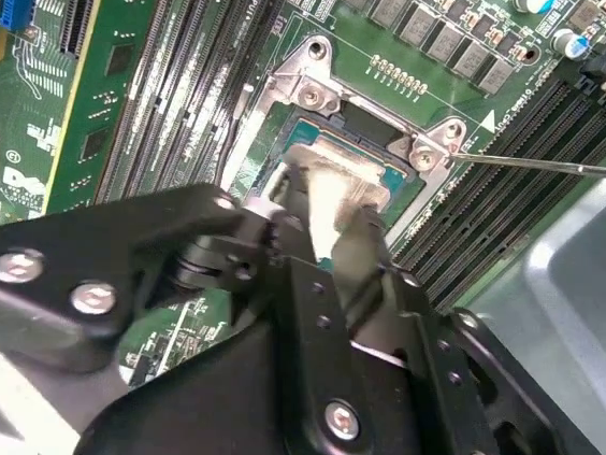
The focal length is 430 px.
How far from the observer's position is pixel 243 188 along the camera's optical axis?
0.165 meters

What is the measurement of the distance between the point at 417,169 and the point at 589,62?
0.194ft

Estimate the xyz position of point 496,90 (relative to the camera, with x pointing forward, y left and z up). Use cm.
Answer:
(13.9, -6.3, 4.4)

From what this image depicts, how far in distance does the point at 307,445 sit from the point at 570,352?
132 millimetres

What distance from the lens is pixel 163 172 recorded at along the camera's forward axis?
0.161 m

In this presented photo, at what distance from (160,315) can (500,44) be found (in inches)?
7.10

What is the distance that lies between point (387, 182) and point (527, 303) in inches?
3.10

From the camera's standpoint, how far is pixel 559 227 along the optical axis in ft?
0.571

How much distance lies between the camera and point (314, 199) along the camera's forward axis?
0.153 meters

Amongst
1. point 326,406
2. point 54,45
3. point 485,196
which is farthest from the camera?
point 485,196

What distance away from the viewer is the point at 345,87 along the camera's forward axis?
14.4cm

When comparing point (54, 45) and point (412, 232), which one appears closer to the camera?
point (54, 45)

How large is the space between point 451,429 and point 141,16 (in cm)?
12.9

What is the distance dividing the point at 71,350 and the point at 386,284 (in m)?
0.082

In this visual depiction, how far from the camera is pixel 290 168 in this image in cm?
15.1

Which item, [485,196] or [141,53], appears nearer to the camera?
[141,53]

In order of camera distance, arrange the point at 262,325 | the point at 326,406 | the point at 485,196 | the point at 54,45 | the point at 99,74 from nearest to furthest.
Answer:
the point at 326,406 < the point at 262,325 < the point at 99,74 < the point at 54,45 < the point at 485,196

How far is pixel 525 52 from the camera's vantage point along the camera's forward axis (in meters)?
0.137

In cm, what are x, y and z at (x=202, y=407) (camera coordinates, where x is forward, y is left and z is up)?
(6.0, 1.4, -2.6)

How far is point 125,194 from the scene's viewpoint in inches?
6.50

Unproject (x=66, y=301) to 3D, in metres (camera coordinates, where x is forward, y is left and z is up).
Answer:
(0.061, 0.034, -0.011)

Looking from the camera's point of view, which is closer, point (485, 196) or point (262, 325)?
point (262, 325)

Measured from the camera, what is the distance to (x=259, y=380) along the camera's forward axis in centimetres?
7.0
